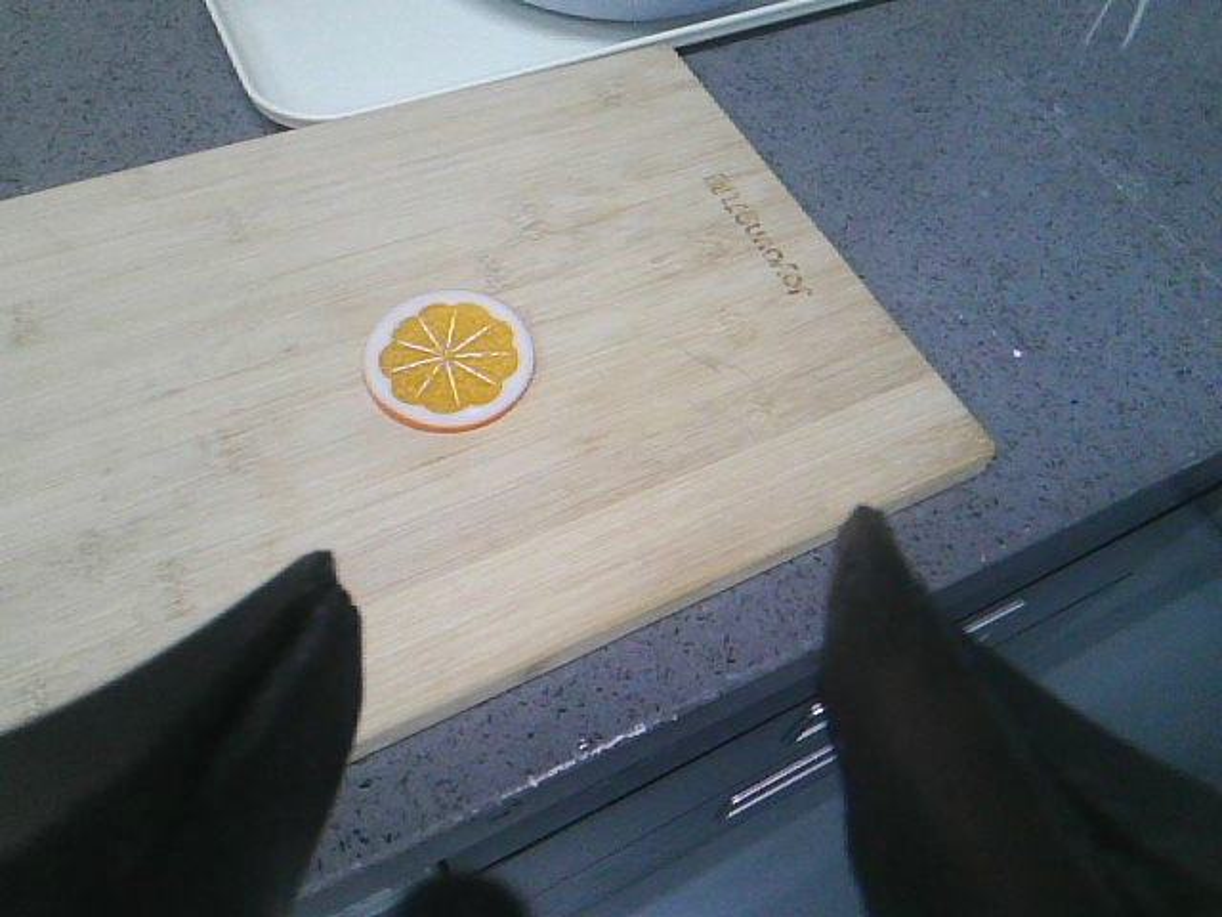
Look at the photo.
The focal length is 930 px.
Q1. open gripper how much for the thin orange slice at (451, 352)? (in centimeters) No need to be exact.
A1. About 6 cm

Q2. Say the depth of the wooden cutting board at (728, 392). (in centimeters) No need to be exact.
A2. About 32 cm

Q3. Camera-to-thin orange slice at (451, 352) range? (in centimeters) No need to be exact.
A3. About 32 cm

